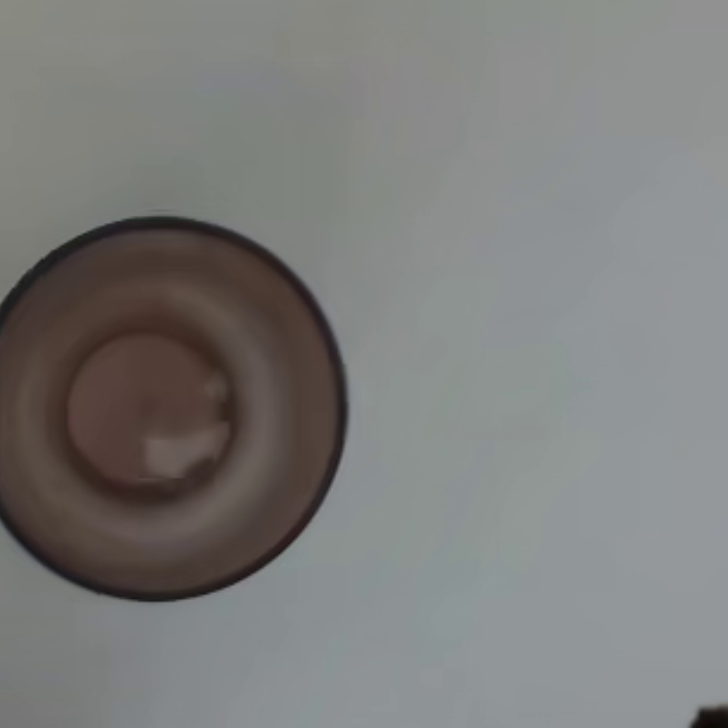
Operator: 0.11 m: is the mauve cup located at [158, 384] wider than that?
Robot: Nope
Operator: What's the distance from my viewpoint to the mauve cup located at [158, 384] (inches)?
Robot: Looks like 13.9 in.
